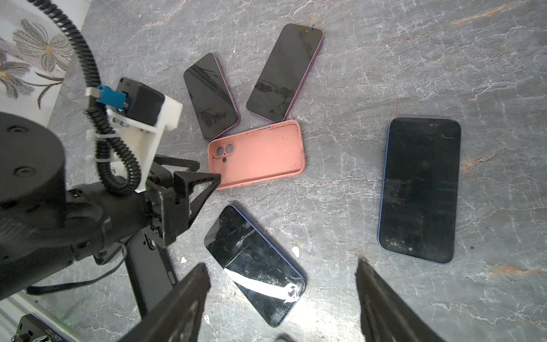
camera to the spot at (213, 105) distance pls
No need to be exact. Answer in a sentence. Relative to the camera, the spot at (213, 105) sits at a depth of 0.32 m.
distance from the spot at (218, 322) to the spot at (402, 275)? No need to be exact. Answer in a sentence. A straight line from the spot at (218, 322) to the spot at (402, 275) would be 0.24 m long.
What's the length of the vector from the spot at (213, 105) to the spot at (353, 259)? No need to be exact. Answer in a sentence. The Euclidean distance from the spot at (213, 105) to the spot at (353, 259) measures 0.30 m.
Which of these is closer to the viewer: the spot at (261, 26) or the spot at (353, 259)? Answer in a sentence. Between the spot at (261, 26) and the spot at (353, 259), the one closer to the camera is the spot at (353, 259).
